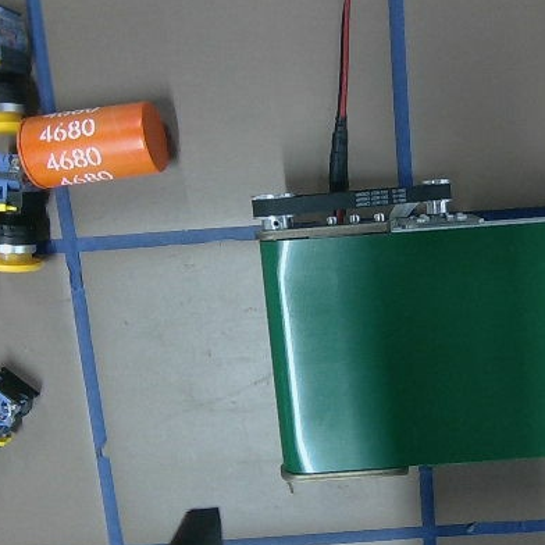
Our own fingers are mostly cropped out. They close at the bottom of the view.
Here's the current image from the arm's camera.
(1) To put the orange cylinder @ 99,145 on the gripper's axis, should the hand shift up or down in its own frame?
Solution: up
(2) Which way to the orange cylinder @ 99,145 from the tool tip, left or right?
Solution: left
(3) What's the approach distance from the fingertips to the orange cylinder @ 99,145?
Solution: 26 cm
